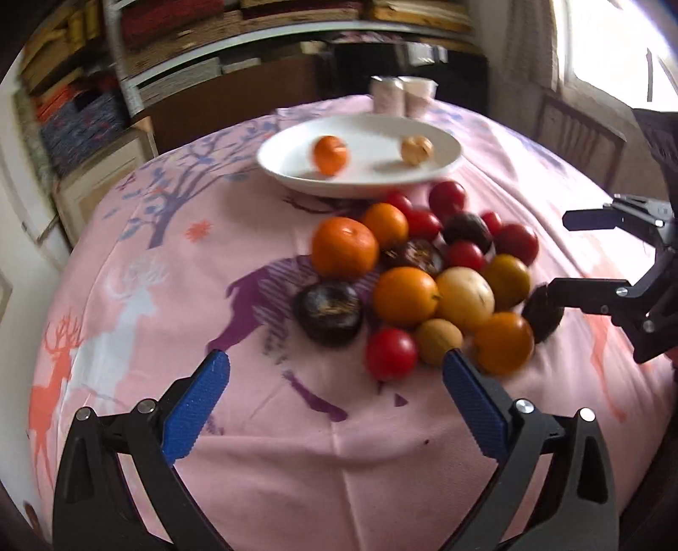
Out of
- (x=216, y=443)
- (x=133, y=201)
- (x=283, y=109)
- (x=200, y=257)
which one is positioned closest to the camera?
(x=216, y=443)

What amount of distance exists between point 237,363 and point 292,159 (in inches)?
10.47

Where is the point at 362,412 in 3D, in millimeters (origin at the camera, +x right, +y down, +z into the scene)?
(15, 73, 130)

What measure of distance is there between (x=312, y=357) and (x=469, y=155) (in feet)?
1.16

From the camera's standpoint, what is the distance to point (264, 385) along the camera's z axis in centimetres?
14.5

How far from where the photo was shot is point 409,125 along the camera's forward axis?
13.44 inches

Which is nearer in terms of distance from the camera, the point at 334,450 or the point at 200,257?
the point at 334,450

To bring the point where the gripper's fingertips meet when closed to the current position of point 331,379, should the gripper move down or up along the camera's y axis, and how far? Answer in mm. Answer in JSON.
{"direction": "down", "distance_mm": 24}

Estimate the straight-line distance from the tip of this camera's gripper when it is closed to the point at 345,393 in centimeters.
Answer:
3.1

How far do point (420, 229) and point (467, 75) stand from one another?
1489mm

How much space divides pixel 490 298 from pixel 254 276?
0.17 metres

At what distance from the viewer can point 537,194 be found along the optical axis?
245mm

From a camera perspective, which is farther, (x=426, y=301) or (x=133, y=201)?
(x=133, y=201)

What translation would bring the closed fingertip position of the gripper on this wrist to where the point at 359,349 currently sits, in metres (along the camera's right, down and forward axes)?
(0.015, 0.008, 0.026)

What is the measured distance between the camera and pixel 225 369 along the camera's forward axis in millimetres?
106

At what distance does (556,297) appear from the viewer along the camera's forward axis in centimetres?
11.6

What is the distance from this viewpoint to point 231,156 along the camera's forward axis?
1.278 feet

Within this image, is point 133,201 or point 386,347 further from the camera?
point 133,201

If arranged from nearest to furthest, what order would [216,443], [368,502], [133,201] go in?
[368,502] < [216,443] < [133,201]

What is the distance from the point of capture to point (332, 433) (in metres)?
0.12

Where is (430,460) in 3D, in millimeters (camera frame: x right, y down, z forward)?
(49, 93, 104)

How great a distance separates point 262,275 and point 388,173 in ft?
0.60

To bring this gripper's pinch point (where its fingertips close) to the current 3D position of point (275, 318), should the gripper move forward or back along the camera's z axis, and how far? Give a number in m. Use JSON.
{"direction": "forward", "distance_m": 0.046}

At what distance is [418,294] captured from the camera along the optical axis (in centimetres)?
14.0

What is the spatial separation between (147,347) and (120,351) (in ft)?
0.11

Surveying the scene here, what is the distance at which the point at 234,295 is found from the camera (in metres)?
0.19

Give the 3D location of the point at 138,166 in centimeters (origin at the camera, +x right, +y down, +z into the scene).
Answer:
(-86.3, -49.5, 81.8)
